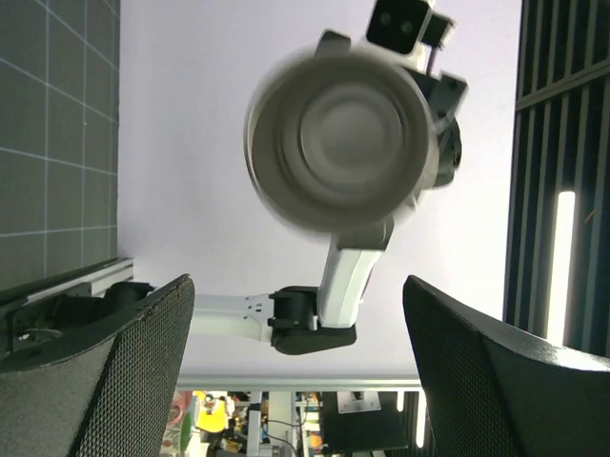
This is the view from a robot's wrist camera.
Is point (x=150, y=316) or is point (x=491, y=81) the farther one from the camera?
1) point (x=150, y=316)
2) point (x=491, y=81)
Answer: 2) point (x=491, y=81)
